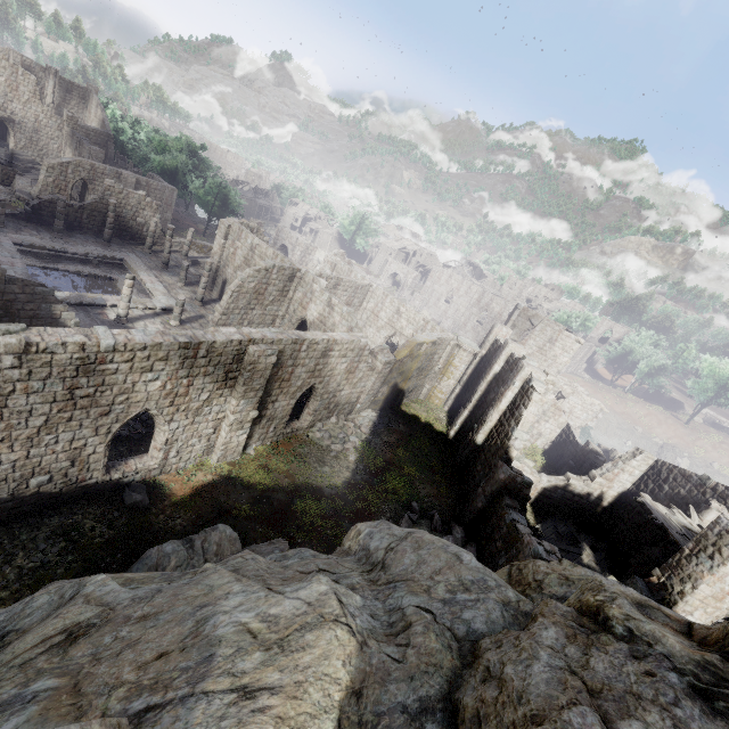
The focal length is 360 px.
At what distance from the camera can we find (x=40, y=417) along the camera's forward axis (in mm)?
10281

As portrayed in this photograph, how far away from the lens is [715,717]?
2930mm

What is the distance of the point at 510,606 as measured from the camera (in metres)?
5.29

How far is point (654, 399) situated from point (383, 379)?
71.4 meters

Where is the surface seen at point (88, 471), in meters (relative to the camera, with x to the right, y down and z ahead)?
(-9.50, 3.66, 12.53)

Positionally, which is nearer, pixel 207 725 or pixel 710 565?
pixel 207 725

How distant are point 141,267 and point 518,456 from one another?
33023 mm

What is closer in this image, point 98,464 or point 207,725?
point 207,725

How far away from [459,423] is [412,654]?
23.9 metres

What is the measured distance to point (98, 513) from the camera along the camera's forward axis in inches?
507

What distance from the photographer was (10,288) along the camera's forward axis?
16000 mm

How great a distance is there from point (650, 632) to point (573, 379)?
224ft

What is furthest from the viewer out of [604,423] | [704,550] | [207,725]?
[604,423]

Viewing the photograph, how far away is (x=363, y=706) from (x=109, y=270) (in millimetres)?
34905

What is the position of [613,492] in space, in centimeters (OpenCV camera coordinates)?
(1556, 801, 2278)

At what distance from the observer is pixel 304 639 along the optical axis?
377 cm

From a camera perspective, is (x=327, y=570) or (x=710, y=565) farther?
(x=710, y=565)

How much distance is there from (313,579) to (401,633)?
125 cm

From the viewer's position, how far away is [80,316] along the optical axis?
22234mm

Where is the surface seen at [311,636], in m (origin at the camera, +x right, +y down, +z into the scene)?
(-0.55, 2.84, 3.81)

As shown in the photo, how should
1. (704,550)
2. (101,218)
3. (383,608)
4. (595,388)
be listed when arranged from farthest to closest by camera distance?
(595,388) → (101,218) → (704,550) → (383,608)

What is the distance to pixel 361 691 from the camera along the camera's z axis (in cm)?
357

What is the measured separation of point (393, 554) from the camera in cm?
594
